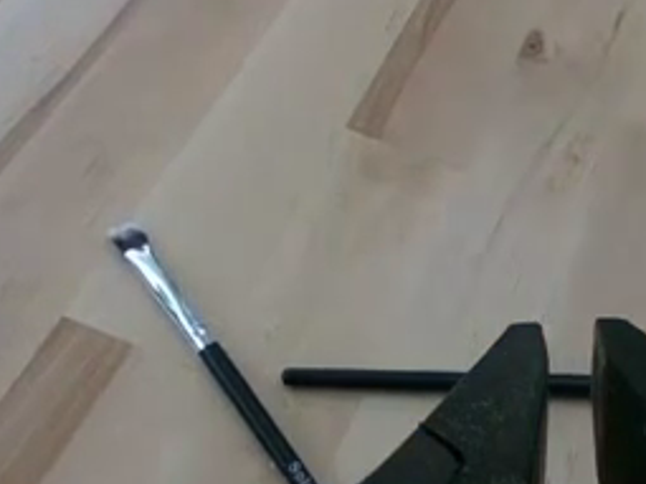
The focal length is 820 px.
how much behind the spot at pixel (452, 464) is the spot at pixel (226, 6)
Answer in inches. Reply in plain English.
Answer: Close to 9.4 in.
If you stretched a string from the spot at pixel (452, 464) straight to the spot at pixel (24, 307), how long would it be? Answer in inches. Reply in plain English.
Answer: roughly 8.0 in
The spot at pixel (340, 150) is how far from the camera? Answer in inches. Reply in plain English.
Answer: 10.8 in, roughly.
